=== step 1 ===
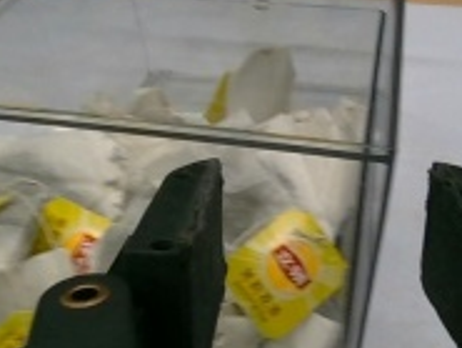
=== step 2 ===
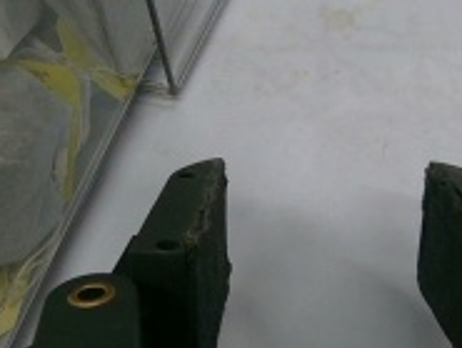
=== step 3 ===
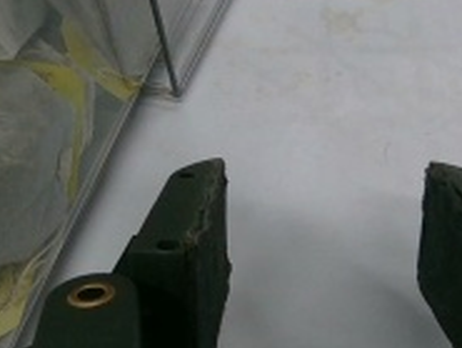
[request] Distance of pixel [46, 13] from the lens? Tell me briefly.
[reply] Looks like 10.6 centimetres.
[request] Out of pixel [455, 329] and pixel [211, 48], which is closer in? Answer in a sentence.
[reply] The nearer one is pixel [455, 329].
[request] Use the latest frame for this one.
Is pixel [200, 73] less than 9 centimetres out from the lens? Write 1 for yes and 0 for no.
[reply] 0
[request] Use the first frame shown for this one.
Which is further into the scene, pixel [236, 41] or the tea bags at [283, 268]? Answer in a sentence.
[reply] Pixel [236, 41] is deeper.
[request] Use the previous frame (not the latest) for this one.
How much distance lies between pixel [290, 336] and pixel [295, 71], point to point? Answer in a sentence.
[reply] It comes to 7.6 centimetres.
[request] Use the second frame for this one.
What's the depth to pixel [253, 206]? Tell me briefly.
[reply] 12.9 centimetres or so.
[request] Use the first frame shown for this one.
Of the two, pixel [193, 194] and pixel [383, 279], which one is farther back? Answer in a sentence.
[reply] Pixel [383, 279] is more distant.
